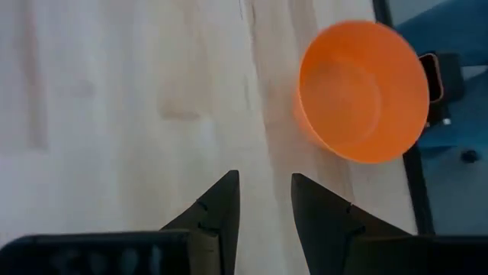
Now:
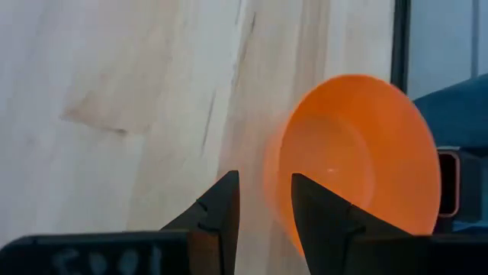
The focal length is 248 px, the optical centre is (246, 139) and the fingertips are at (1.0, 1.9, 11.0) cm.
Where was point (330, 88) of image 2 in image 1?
[325, 37]
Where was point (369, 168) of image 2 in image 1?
[376, 89]
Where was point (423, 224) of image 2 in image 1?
[417, 125]
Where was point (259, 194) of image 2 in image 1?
[297, 132]
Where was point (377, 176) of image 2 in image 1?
[383, 94]
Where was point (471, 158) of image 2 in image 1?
[448, 53]
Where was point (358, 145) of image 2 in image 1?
[362, 75]
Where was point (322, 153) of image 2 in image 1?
[335, 89]
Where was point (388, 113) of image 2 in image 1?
[378, 43]
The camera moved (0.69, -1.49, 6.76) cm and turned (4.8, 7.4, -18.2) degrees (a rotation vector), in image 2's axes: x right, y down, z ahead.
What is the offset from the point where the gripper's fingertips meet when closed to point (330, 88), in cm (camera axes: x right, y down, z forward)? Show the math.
Same point in image 1: (325, 37)
Lens distortion: small, but the point shifts too little to triangulate reliably
Depth by eye ≈ 15.8 cm
Right of the camera = (x - centre x) · depth / focal length = (330 - 246) · 15.8 / 248 = 5.4 cm
Down from the camera = (y - centre y) · depth / focal length = (88 - 139) · 15.8 / 248 = -3.2 cm
Offset = (right, down, depth) - fingertips = (5.4, -3.2, 15.8) - (1.0, 1.9, 11.0) = (4.4, -5.1, 4.8) cm
Would closing now pinch that exact spot? no
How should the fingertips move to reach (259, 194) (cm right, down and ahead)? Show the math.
Same point in image 1: (297, 132)
Lens distortion: small
With the camera's turn undone = (297, 132) rotated by (-4.8, -7.4, 18.2) degrees = (261, 163)
Parallax in y = 163 - 194 = -31 px
Pixels from centre = 163 - 139 = 24 px
Depth = (focal length · move down - pixels from centre · move ahead) / parallax = (248 · (-1.49) - 24 · 6.76) / (-31) = (-369.52 - 162.24) / (-31) = -531.76 / (-31) = 17.2 cm
Right of the camera = (x - centre x) · depth / focal length = (259 - 246) · 17.2 / 248 = 0.9 cm
Down from the camera = (y - centre y) · depth / focal length = (194 - 139) · 17.2 / 248 = 3.8 cm
Offset = (right, down, depth) - fingertips = (0.9, 3.8, 17.2) - (1.0, 1.9, 11.0) = (-0.1, 1.9, 6.2) cm
Would closing now pinch that exact spot? no
